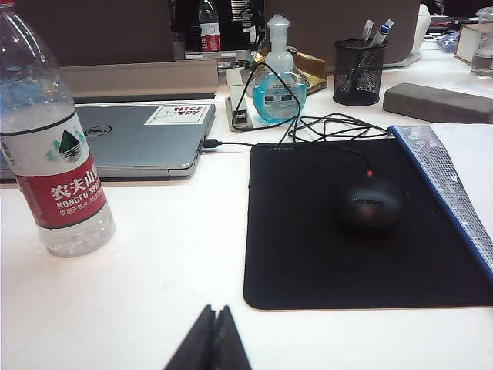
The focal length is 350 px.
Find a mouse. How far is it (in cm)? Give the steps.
Position in the image: (368, 202)
Opposite edges: (336, 201), (401, 201)
Apparent size = 401 - 336 = 65 px
True size: about 5.9 cm
Depth = focal length * true size / apparent size = 350 * 5.9 / 65 = 31.8 cm
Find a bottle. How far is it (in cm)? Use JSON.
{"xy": [45, 149], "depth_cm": 27.2}
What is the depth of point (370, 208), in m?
0.319
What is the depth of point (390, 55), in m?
0.785
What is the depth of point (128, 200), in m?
0.405
